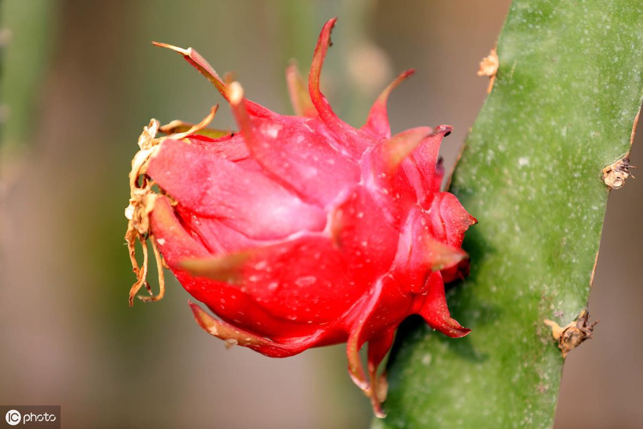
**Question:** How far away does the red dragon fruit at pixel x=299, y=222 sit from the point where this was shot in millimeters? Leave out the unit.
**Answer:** 280

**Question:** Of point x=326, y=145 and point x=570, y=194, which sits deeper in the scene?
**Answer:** point x=570, y=194

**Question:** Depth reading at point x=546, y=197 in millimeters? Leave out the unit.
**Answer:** 348

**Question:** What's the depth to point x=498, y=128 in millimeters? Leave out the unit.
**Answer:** 355

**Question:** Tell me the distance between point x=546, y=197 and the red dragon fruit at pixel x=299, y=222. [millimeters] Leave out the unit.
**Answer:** 114

